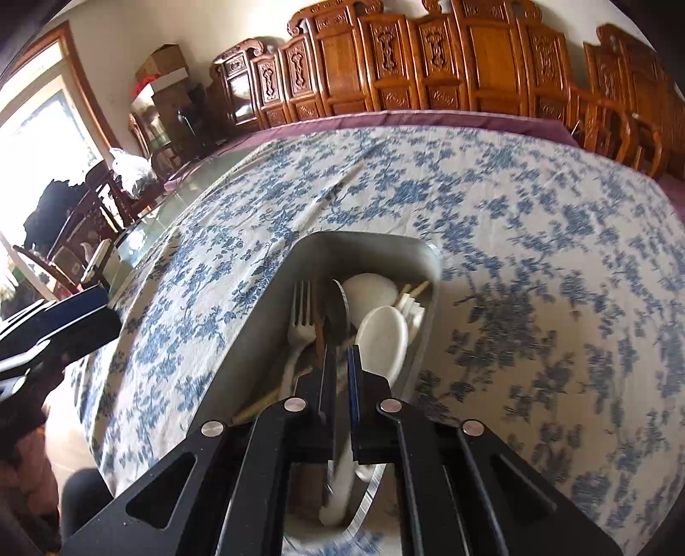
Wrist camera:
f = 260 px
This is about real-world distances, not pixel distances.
Euclidean the spot at [291, 226]–the spot at [183, 438]: 281 millimeters.
the spot at [514, 375] z distance from camera: 155 millimeters.
sensor-to-spot at [435, 415] distance: 157 millimeters.
the spot at [422, 435] observed depth: 64 millimeters.
distance from the spot at [243, 396] to the spot at [435, 415]: 140 millimeters.
proximity winner the spot at [392, 151] vs the spot at [183, 438]: The spot at [183, 438].
the spot at [291, 226] depth (from camera): 337 millimeters.
